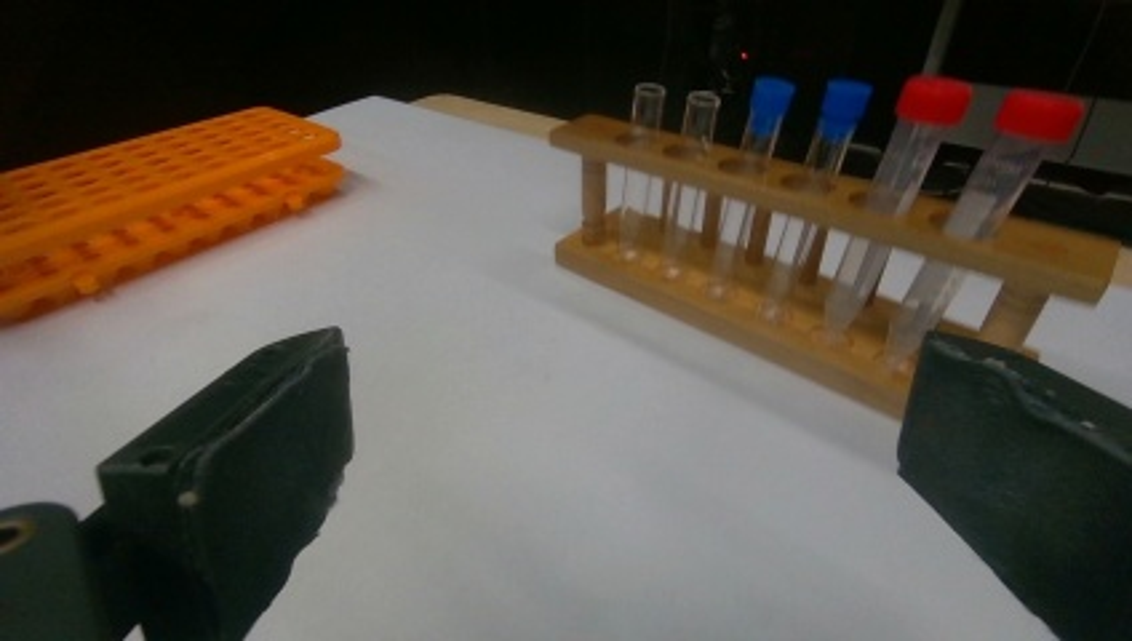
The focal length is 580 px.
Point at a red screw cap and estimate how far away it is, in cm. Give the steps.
Pixel: (933, 100)
Edges: (930, 124), (937, 79)
Apparent size = sqrt((937 - 930)^2 + (124 - 79)^2) = 46 px
Physical size ≈ 1.6 cm
Depth = focal length * physical size / apparent size = 580 * 1.6 / 46 = 20.2 cm
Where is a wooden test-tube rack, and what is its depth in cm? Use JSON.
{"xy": [1050, 260], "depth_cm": 19.5}
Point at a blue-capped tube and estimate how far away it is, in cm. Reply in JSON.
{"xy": [847, 92], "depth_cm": 22.0}
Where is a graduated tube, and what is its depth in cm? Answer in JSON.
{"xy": [650, 92], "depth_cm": 28.5}
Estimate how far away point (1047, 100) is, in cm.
18.4
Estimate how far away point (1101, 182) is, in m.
1.669
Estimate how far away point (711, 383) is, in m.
0.274
